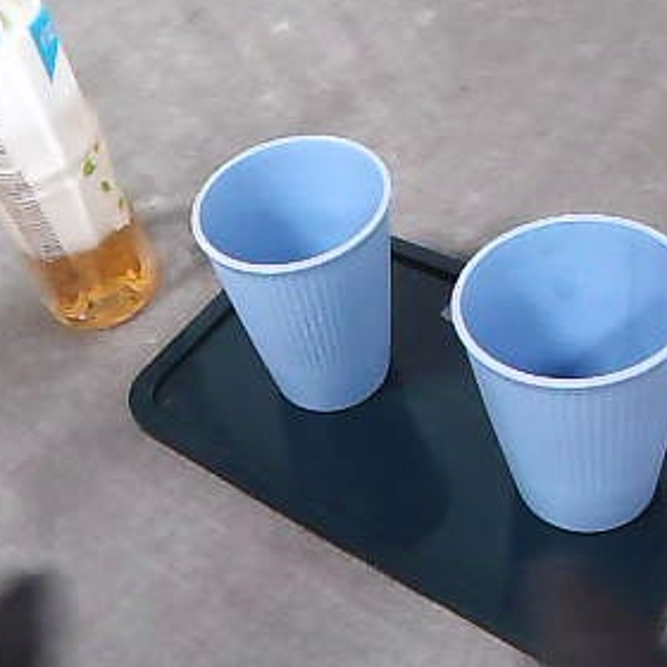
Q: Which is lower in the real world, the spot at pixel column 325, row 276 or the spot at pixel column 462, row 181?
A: the spot at pixel column 462, row 181
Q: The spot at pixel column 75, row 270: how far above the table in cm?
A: roughly 4.4 cm
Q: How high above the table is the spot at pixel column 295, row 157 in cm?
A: roughly 10.2 cm
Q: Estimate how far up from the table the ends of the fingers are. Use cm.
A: roughly 28.0 cm
